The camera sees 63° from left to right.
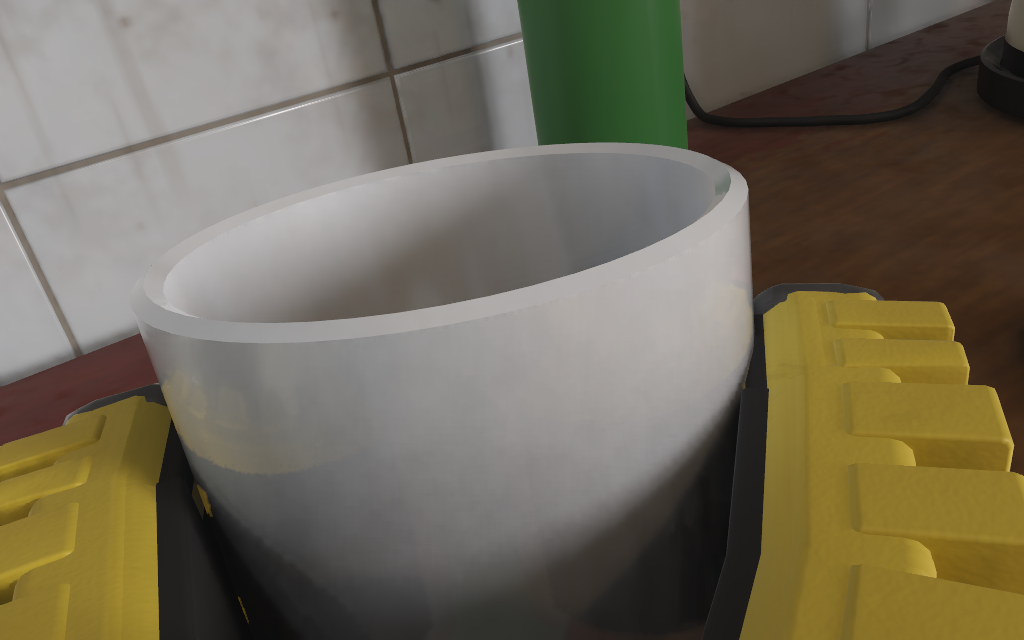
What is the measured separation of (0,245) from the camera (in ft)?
1.292

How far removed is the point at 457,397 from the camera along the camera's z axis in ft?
0.255

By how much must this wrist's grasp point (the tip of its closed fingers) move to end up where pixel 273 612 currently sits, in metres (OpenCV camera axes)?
(-0.024, 0.015, -0.019)

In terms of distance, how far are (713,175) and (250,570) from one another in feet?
0.245

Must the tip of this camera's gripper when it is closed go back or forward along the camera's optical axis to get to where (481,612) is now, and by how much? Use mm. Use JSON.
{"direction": "back", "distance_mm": 29}

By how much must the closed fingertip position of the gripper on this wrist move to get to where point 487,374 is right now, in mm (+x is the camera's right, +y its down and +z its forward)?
(2, -14, -39)

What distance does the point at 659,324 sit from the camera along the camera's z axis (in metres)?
0.083

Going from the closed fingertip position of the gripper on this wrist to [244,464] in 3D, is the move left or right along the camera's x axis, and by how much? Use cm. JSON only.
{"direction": "left", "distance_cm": 2.4}

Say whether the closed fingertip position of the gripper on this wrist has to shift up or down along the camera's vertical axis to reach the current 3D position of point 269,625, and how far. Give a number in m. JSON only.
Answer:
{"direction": "down", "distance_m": 0.017}

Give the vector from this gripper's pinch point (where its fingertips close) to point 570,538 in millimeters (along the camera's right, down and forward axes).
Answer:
(10, 3, -31)

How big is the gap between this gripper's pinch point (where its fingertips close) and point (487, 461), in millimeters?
37

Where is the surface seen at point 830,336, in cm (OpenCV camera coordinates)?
(3.8, 0.2, 10.0)

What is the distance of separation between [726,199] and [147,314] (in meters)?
0.065

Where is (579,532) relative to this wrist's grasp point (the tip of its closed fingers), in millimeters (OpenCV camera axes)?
(11, 2, -31)

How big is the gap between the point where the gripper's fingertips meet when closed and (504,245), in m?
0.046

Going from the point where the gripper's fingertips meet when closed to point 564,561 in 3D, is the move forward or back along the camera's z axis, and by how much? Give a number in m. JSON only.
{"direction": "back", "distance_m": 0.030}

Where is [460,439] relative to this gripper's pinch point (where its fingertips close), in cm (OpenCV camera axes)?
(-0.1, -0.8, -3.7)

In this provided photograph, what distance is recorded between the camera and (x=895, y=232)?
0.380m

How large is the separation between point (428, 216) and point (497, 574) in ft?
0.253

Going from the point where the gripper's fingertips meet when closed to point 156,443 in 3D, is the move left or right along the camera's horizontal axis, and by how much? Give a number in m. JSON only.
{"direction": "left", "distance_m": 0.040}
